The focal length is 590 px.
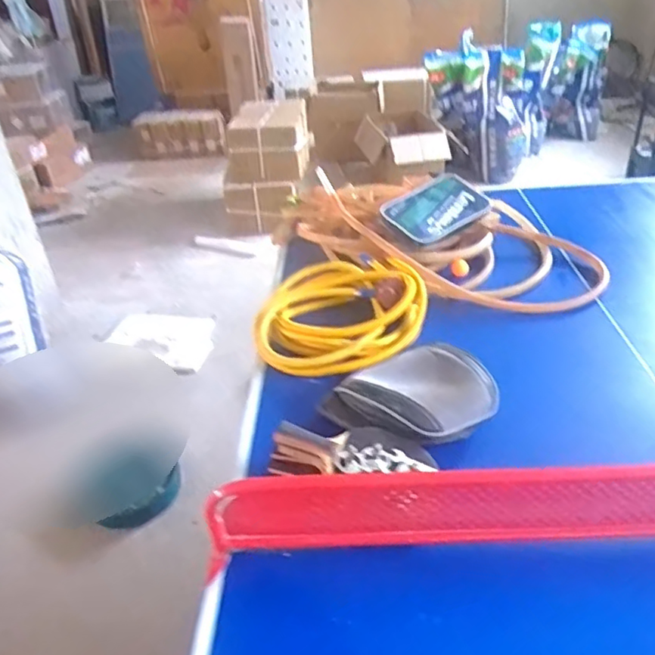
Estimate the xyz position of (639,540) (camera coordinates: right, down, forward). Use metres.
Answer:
(0.429, 0.292, 0.806)

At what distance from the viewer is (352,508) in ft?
2.56

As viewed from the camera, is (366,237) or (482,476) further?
(366,237)

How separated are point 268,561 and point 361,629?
0.524 feet

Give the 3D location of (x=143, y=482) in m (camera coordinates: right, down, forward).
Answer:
(-0.588, 0.497, 1.914)

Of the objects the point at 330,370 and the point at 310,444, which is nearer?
the point at 310,444

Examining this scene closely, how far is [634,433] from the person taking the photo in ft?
3.92

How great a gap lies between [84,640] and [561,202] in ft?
7.03

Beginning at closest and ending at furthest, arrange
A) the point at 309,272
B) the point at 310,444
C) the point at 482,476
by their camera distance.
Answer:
the point at 482,476 < the point at 310,444 < the point at 309,272

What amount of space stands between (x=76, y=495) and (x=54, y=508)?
73mm

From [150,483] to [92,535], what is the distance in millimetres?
215

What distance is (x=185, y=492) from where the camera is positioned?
1911mm

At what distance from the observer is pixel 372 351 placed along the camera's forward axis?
1.20 metres

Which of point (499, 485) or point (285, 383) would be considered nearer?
point (499, 485)

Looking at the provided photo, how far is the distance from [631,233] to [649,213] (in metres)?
0.10

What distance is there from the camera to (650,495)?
0.77 meters

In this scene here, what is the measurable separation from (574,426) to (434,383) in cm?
41.5

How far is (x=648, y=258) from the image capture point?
2193mm

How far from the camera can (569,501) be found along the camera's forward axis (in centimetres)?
77.9

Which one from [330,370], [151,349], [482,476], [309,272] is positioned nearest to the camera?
[482,476]

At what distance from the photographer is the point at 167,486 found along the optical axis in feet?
6.22

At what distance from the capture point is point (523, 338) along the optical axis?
1357 mm

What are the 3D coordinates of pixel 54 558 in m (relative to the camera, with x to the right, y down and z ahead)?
(-0.794, 0.673, 1.754)
